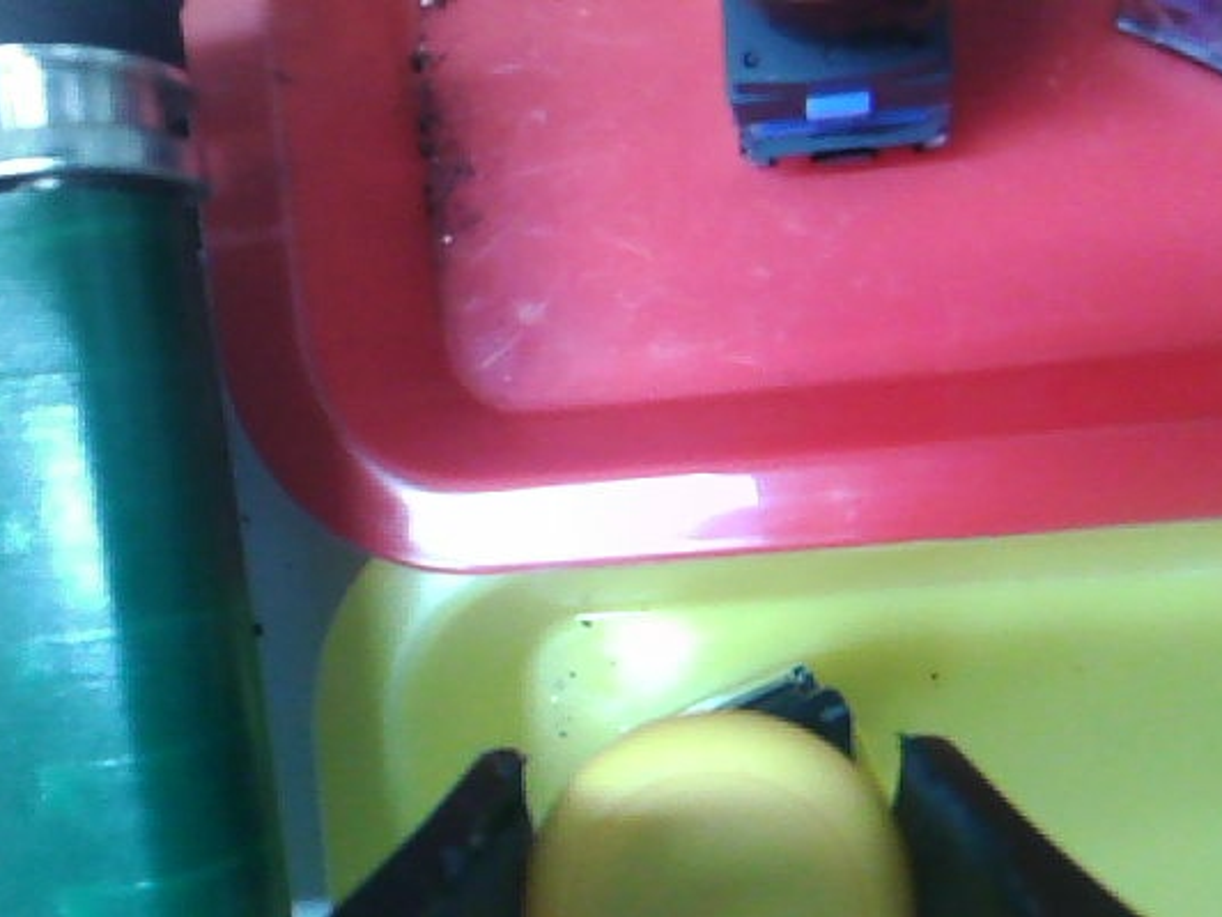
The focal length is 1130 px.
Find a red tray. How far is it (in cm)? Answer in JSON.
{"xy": [1156, 299], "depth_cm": 17.4}
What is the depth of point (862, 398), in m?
0.17
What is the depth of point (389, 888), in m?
0.09
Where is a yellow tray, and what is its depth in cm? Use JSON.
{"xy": [1211, 702], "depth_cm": 18.0}
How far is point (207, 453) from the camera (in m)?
0.14
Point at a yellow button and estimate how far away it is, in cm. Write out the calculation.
Location: (722, 897)
Opposite edges: (529, 907), (910, 907)
Size in the image = 910 - 529 = 381 px
Actual size: about 3.5 cm
Depth = focal length * actual size / size in the image = 1130 * 3.5 / 381 = 10.4 cm
